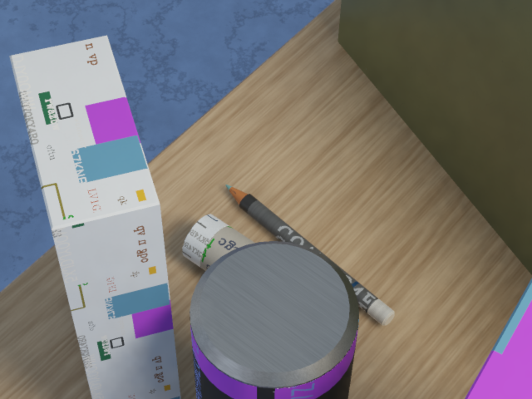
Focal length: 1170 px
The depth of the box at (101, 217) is 41 cm.
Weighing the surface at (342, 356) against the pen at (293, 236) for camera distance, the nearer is the surface at (342, 356).
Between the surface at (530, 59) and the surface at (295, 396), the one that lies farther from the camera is the surface at (530, 59).
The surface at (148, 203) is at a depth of 41 cm.
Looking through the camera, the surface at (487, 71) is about 56 cm away.
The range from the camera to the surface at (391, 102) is 67 cm.
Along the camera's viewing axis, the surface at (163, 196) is 63 cm out.
